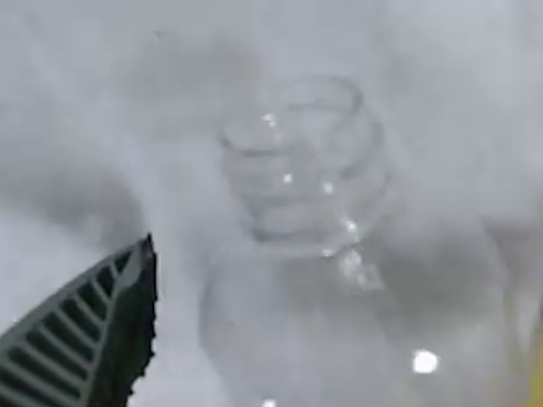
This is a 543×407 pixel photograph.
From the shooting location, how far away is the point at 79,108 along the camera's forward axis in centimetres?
11.3

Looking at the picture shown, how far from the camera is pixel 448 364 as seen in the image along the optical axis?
0.133 m

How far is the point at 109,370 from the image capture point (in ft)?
0.336

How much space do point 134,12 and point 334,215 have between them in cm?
4.4

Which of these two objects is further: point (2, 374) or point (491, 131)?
point (491, 131)

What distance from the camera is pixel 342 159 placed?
118 mm

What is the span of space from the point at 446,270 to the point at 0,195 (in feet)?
0.241

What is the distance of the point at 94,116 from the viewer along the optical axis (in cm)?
11.4

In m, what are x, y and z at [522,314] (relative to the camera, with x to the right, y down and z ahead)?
(0.041, 0.018, 0.131)

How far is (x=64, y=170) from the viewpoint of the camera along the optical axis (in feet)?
0.390

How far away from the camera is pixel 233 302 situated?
0.421ft

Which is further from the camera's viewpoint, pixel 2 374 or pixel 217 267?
pixel 217 267

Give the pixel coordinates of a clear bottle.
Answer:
(342, 303)

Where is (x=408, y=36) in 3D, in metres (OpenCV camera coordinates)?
(0.020, -0.024, 0.110)

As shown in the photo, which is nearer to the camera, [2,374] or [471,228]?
[2,374]

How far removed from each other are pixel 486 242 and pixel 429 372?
25 millimetres

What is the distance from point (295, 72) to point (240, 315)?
0.140 ft

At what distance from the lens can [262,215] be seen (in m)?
0.121
